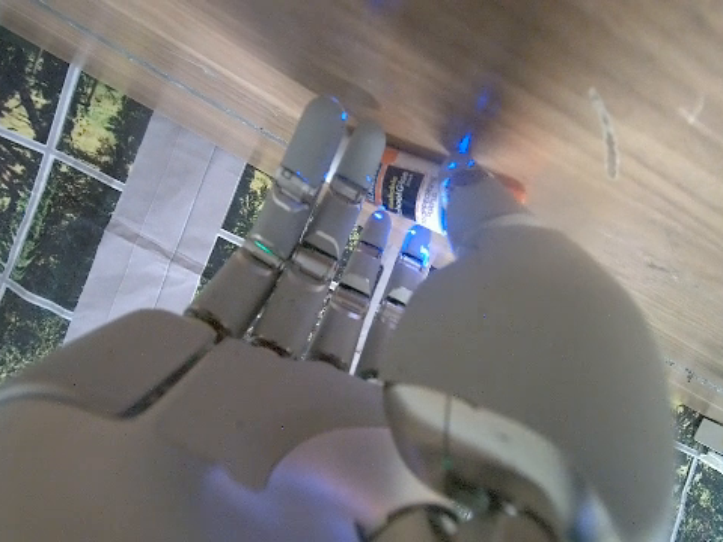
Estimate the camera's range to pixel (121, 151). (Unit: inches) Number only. 21.2
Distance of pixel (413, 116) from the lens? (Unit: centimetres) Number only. 13.5
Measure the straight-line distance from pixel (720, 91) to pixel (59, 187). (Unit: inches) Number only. 28.6
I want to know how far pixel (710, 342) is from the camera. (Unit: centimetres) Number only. 21.5
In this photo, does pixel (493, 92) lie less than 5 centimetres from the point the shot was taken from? No.
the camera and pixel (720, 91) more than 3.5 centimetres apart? Yes.
